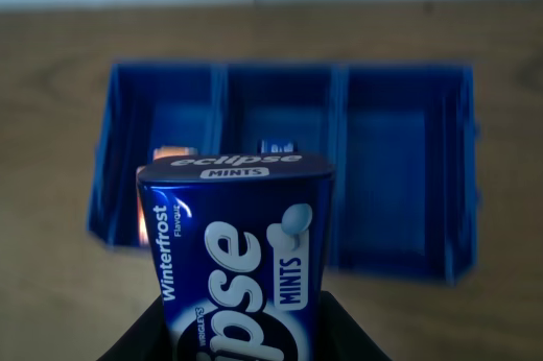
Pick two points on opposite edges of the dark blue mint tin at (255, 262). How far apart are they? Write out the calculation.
Real size ≈ 3.3 cm
Opposite edges: (154, 263), (323, 262)
Size in the image = √((323 − 154)² + (263 − 262)²) = 169 px
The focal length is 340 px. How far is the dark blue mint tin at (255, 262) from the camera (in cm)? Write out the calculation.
Distance from the camera = focal length × real size / size in the image = 340 × 3.3 / 169 = 6.6 cm
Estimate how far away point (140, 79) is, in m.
0.297
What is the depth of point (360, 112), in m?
0.340
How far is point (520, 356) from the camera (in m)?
0.289
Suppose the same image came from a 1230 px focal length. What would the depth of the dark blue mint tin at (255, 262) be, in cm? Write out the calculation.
Distance from the camera = focal length × real size / size in the image = 1230 × 3.3 / 169 = 24.0 cm
